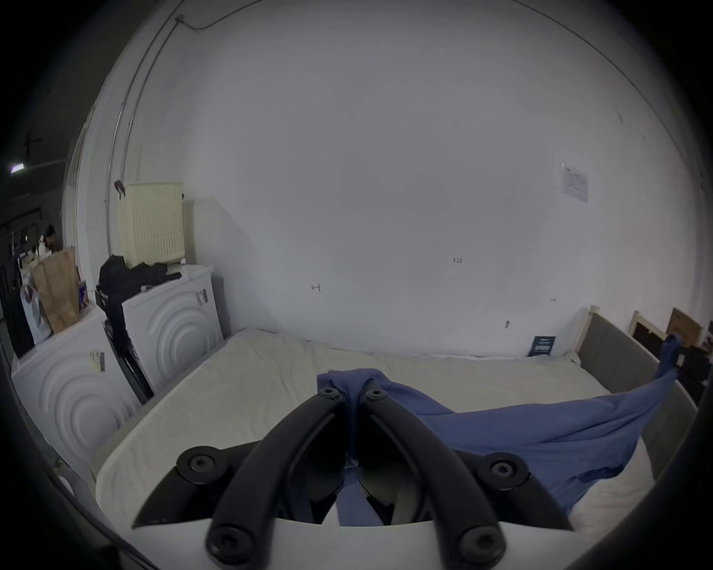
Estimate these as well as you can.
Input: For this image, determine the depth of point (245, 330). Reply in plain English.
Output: Approximately 1.024 m.
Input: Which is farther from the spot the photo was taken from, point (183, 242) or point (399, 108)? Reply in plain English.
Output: Point (183, 242) is farther.
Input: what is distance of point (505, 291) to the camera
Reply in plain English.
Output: The camera is 0.849 m from point (505, 291).
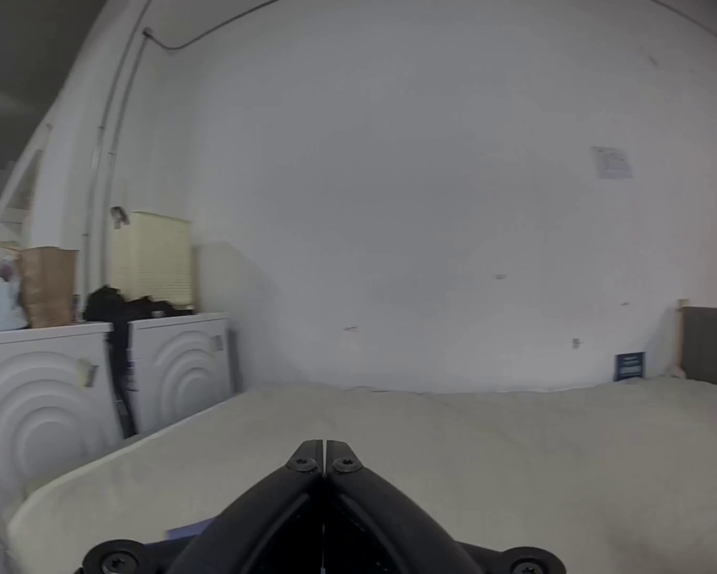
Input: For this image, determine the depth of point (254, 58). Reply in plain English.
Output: Approximately 1.531 m.
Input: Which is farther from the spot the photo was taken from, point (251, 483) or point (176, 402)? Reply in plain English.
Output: Point (176, 402) is farther.
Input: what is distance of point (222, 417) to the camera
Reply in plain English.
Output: The camera is 0.832 m from point (222, 417).
